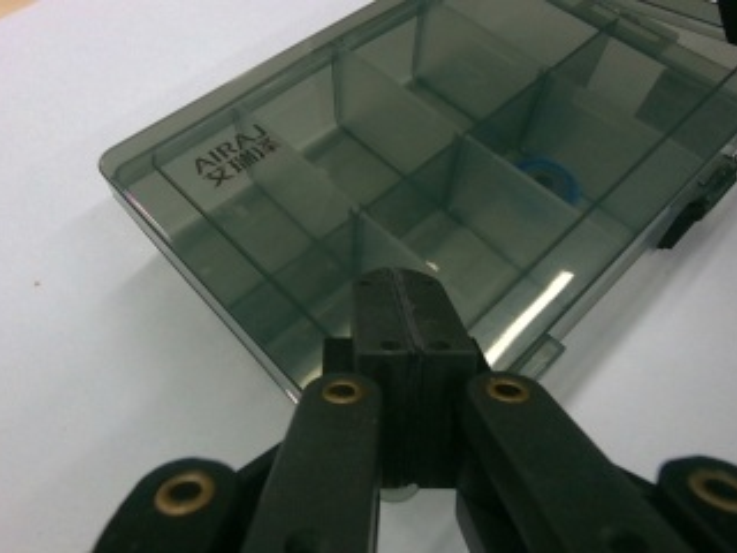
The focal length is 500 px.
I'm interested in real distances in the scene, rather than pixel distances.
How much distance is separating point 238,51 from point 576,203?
178 mm

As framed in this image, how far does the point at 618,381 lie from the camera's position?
0.17 meters

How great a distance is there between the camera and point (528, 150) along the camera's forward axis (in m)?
0.21

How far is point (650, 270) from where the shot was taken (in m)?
0.19

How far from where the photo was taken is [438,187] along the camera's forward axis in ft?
0.61

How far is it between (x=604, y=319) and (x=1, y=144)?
0.26 metres

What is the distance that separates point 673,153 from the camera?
0.531ft

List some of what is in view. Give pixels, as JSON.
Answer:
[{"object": "blue ring", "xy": [549, 178]}]

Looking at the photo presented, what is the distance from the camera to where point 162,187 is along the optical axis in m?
0.16

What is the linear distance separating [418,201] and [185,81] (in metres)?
0.14

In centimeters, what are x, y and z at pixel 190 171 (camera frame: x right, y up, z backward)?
(-6.0, 3.5, -16.5)

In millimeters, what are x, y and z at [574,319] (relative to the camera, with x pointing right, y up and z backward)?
(62, -13, -152)

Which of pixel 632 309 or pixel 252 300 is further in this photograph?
pixel 632 309

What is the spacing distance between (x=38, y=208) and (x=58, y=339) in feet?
0.21

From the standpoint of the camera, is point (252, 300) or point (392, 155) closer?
point (252, 300)

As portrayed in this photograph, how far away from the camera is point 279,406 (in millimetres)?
162

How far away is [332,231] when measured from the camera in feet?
0.50

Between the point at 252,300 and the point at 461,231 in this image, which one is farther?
the point at 461,231
